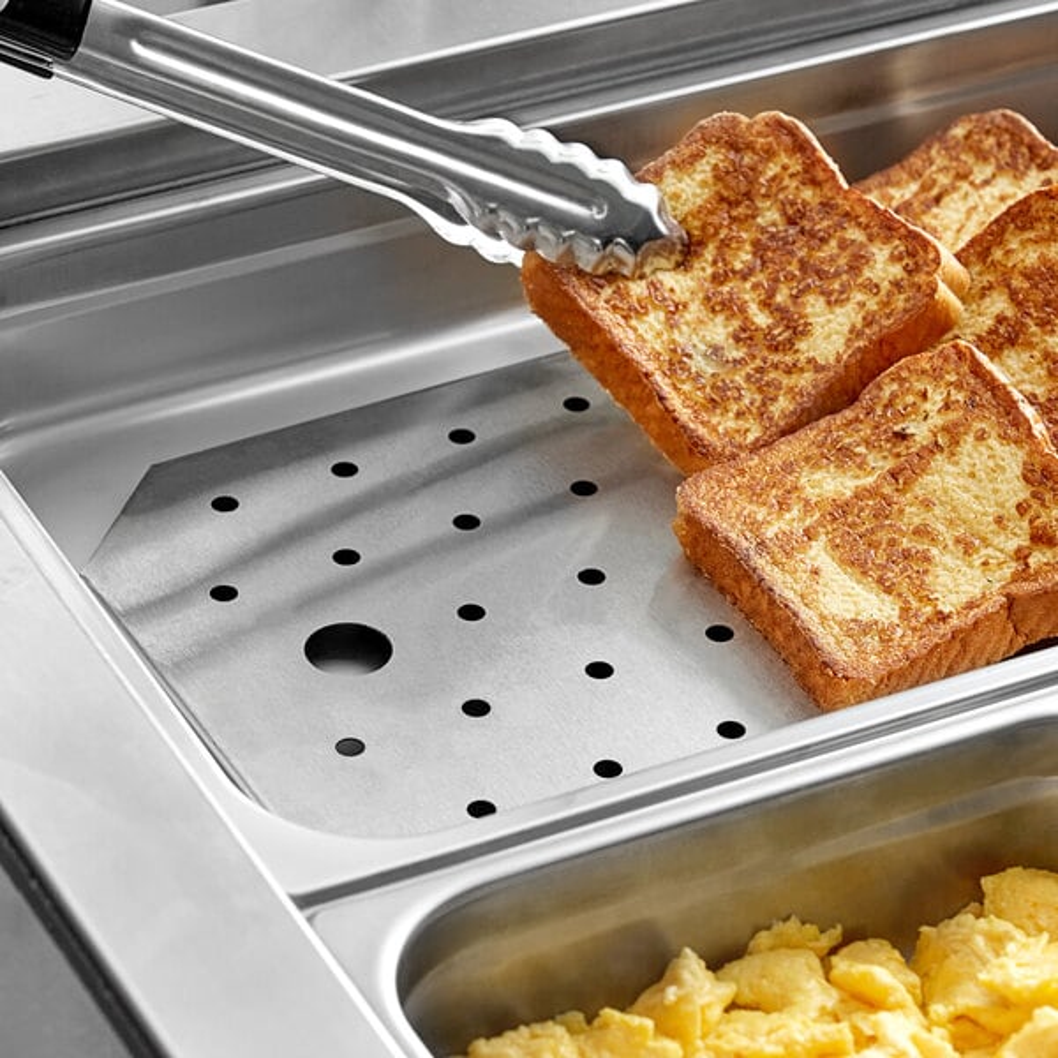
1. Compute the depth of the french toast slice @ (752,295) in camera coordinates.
The camera is 103.4 centimeters from the french toast slice @ (752,295).
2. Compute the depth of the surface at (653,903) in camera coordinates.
The camera is 83.3 centimeters from the surface at (653,903).
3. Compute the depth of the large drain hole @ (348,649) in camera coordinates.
The camera is 94.9 centimeters from the large drain hole @ (348,649).
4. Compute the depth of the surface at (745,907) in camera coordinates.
The camera is 84.6 centimeters from the surface at (745,907).
